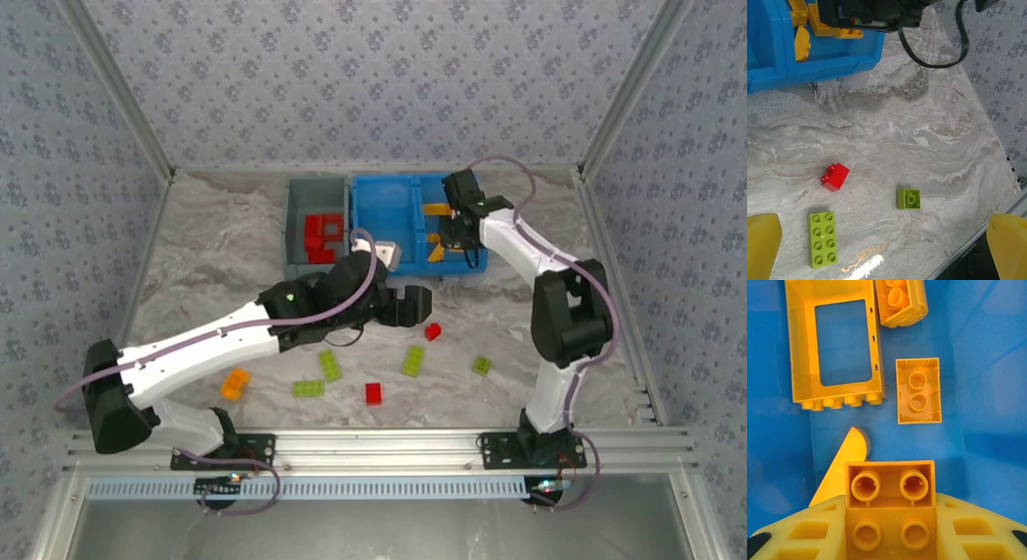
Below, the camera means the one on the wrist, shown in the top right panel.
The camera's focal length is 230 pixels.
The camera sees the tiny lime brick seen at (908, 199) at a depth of 36.2 cm.
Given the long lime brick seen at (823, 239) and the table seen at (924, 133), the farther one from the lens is the table.
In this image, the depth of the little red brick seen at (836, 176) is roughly 30.1 cm.
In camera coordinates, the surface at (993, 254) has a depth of 9.0 cm.
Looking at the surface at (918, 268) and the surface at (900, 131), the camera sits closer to the surface at (918, 268).
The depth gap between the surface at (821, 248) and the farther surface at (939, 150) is 17.9 cm.
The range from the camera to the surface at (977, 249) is 41.4 cm.
